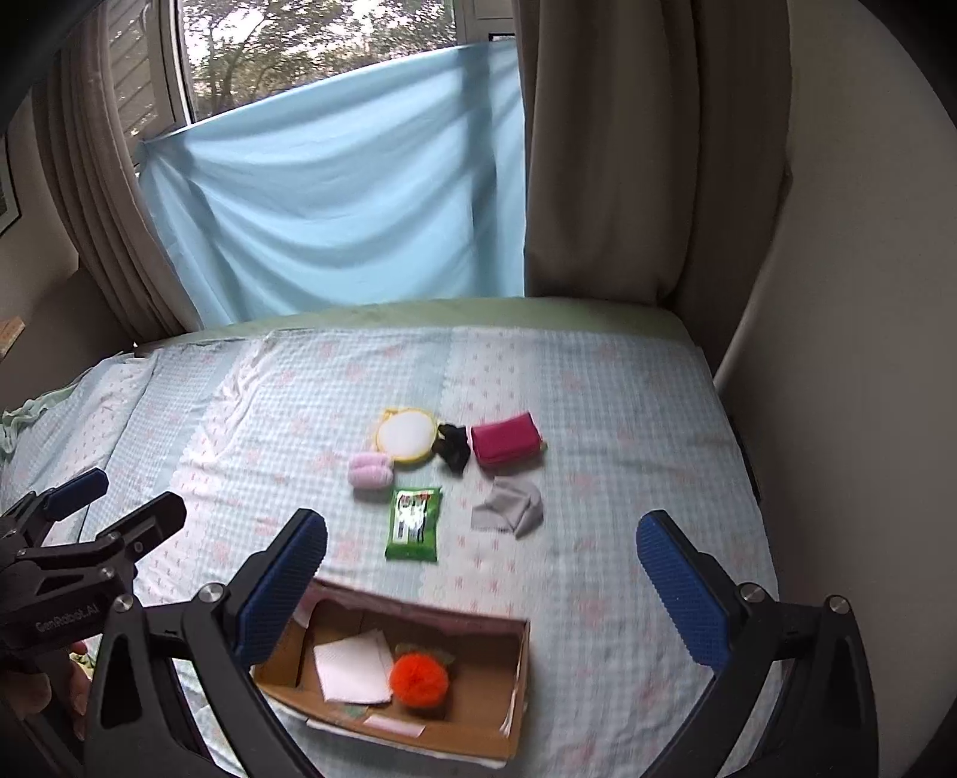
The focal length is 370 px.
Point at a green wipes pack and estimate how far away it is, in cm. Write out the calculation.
Position in the image: (413, 517)
Opposite edges: (389, 522), (436, 525)
Size in pixels = √((436 − 389)² + (525 − 522)²) = 47 px
Actual size ≈ 6.6 cm
Distance = focal length × actual size ÷ size in pixels = 370 × 6.6 ÷ 47 = 52.0 cm
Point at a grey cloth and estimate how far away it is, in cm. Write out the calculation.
Position in the image: (513, 506)
Opposite edges: (485, 501), (543, 513)
Size in pixels = √((543 − 485)² + (513 − 501)²) = 59 px
Actual size ≈ 8.5 cm
Distance = focal length × actual size ÷ size in pixels = 370 × 8.5 ÷ 59 = 53.3 cm
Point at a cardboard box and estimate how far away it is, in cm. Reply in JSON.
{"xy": [483, 636], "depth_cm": 39.4}
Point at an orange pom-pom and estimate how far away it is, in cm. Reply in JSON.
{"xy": [417, 679], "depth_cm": 32.2}
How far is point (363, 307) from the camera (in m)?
0.854
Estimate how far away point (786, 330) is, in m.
0.544
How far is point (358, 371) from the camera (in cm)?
70.8
